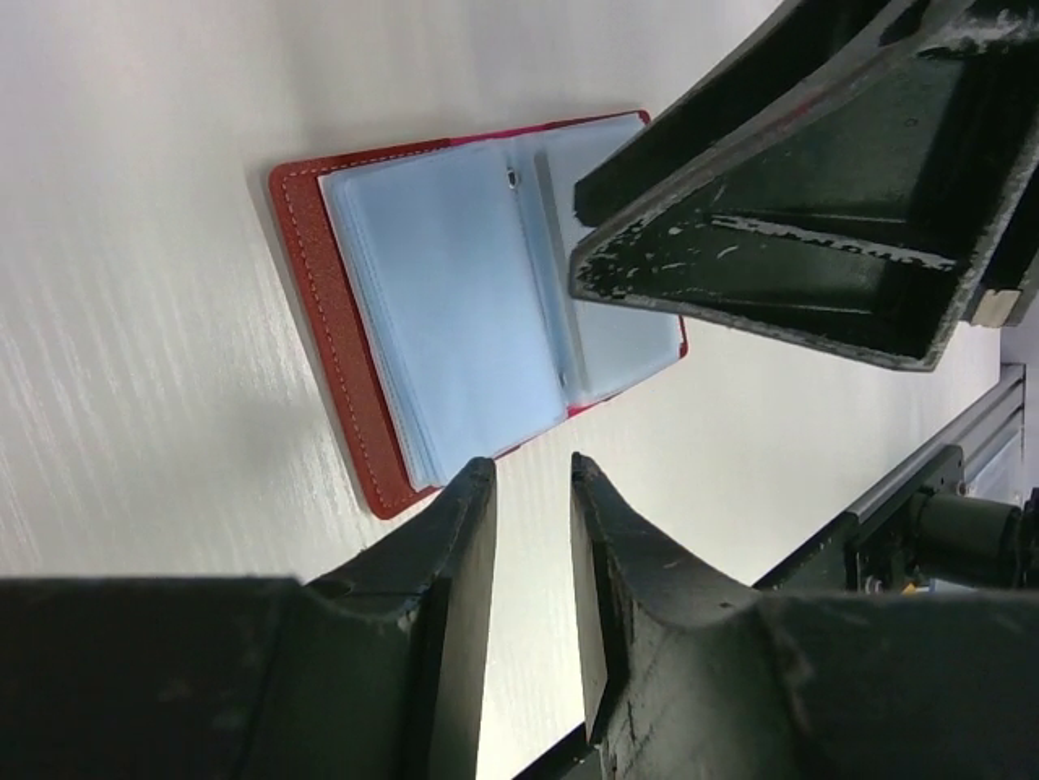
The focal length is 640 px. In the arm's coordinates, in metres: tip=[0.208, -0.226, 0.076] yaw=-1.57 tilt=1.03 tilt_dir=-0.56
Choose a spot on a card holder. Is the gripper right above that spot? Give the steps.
Card holder: at (439, 293)
Where the gripper would land: (410, 447)
Gap right in the image ≈ 0.009 m
Gap up in the image ≈ 0.047 m
Image right, in the arm's axes = (cos(yaw), sin(yaw)) = (cos(-1.57), sin(-1.57)) = (0.001, -1.000)
Image up, in the arm's axes = (-sin(yaw), cos(yaw)) = (1.000, 0.001)
Move = gap right · image right + gap up · image up = 0.009 · (0.001, -1.000) + 0.047 · (1.000, 0.001) = (0.047, -0.009) m
Goal = tip + move = (0.208, -0.226) + (0.047, -0.009) = (0.255, -0.235) m
Distance to move = √(0.047² + (-0.009)²) = 0.048 m
Lined up (within 0.02 m)? 0.048 ≥ 0.02, so no
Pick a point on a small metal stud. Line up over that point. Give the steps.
Small metal stud: at (510, 176)
Where the gripper would land: (410, 447)
Gap right in the image ≈ 0.035 m
Gap up in the image ≈ 0.086 m
Image right, in the arm's axes = (cos(yaw), sin(yaw)) = (cos(-1.57), sin(-1.57)) = (0.001, -1.000)
Image up, in the arm's axes = (-sin(yaw), cos(yaw)) = (1.000, 0.001)
Move = gap right · image right + gap up · image up = 0.035 · (0.001, -1.000) + 0.086 · (1.000, 0.001) = (0.086, -0.035) m
Goal = tip + move = (0.208, -0.226) + (0.086, -0.035) = (0.294, -0.261) m
Distance to move = √(0.086² + (-0.035)²) = 0.093 m
Lined up before the move (within 0.02 m)? 0.093 ≥ 0.02, so no
